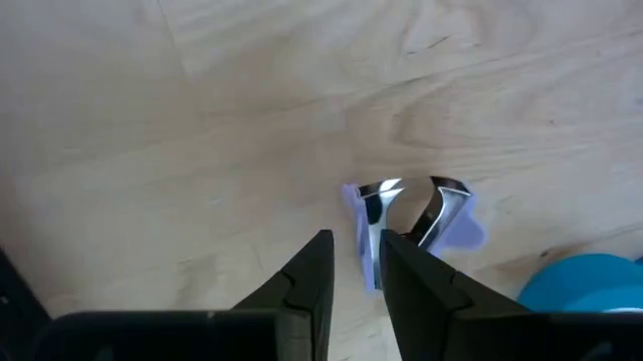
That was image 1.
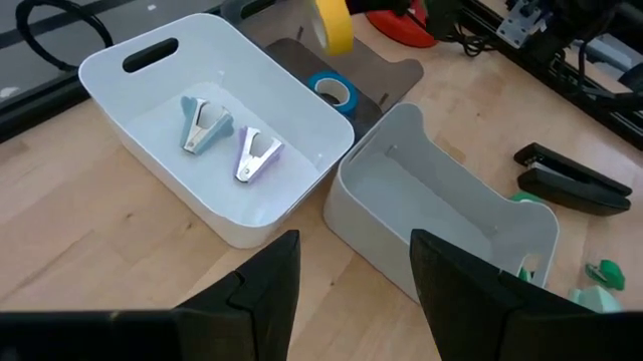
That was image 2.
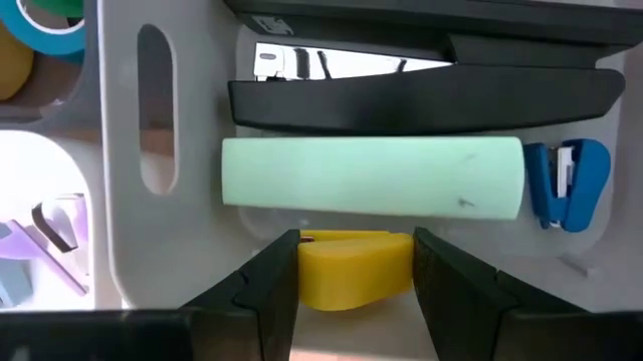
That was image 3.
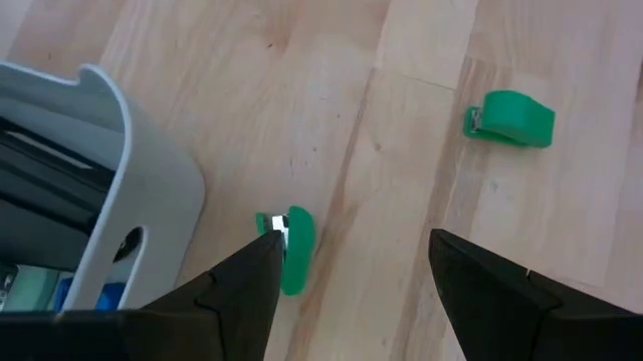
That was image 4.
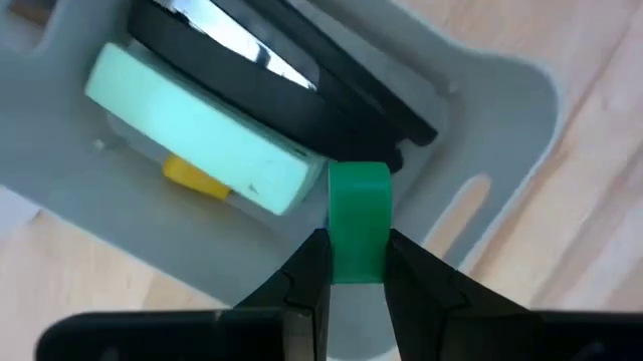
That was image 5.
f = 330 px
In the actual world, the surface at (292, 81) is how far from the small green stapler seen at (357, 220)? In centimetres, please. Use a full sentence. Between the surface at (292, 81) and the small green stapler seen at (357, 220), the distance is 9.2 centimeters.
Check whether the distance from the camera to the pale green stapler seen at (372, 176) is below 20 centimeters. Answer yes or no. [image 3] Yes.
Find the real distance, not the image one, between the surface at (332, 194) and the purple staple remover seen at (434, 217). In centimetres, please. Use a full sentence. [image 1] In the real scene, the surface at (332, 194) and the purple staple remover seen at (434, 217) are separated by 4.4 centimeters, point to point.
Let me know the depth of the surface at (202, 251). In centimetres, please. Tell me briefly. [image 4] The scene depth at the surface at (202, 251) is 15.8 centimeters.
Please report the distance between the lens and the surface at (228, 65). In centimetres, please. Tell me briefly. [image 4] The surface at (228, 65) is at a depth of 17.4 centimeters.
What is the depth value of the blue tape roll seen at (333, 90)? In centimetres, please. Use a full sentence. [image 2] The image puts the blue tape roll seen at (333, 90) at a depth of 39.3 centimeters.
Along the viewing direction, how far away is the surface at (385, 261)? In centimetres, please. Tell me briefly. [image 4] The surface at (385, 261) is at a depth of 15.9 centimeters.
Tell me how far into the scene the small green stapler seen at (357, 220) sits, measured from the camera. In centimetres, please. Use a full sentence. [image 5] The small green stapler seen at (357, 220) appears at a camera distance of 9.3 centimeters.
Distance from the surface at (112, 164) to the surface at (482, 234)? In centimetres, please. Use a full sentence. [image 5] In the real scene, the surface at (482, 234) and the surface at (112, 164) are separated by 17.6 centimeters, point to point.
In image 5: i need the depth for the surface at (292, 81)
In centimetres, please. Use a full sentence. As far as I can tell, the surface at (292, 81) is 15.8 centimeters from the camera.
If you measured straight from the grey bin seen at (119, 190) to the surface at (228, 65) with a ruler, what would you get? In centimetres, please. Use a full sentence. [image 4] Going straight from the grey bin seen at (119, 190) to the surface at (228, 65) covers 11.2 centimeters.
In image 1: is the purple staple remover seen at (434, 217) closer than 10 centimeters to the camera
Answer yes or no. No.
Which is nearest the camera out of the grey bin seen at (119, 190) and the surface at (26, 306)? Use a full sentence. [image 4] Between the grey bin seen at (119, 190) and the surface at (26, 306), the one more in the foreground is the grey bin seen at (119, 190).
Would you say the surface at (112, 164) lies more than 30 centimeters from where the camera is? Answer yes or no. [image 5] No.
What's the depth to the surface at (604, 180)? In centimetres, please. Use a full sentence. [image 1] As far as I can tell, the surface at (604, 180) is 14.9 centimeters from the camera.
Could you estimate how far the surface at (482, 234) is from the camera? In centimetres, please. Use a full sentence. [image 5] The camera sees the surface at (482, 234) at a depth of 13.2 centimeters.
